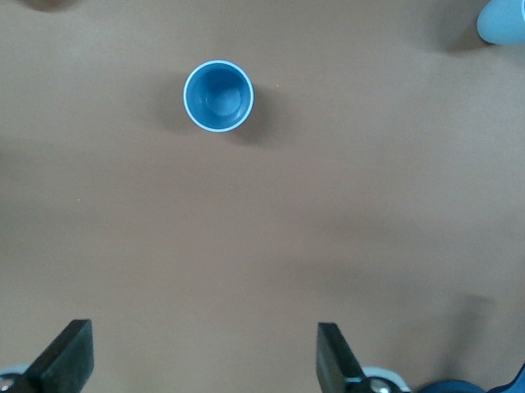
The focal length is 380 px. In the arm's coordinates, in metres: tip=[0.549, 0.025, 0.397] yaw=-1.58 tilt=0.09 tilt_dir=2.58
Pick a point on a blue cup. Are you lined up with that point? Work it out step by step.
Blue cup: at (218, 95)
Going straight down, the gripper lands at: (235, 181)
Gap right in the image ≈ -0.022 m
Gap up in the image ≈ 0.123 m
Image right, in the arm's axes = (cos(yaw), sin(yaw)) = (cos(-1.58), sin(-1.58)) = (-0.009, -1.000)
Image up, in the arm's axes = (-sin(yaw), cos(yaw)) = (1.000, -0.009)
Move = gap right · image right + gap up · image up = -0.022 · (-0.009, -1.000) + 0.123 · (1.000, -0.009) = (0.123, 0.021) m
Goal = tip + move = (0.549, 0.025) + (0.123, 0.021) = (0.672, 0.046) m
Distance to move = √(0.123² + 0.021²) = 0.125 m
Lined up (within 0.02 m)? 0.125 ≥ 0.02, so no
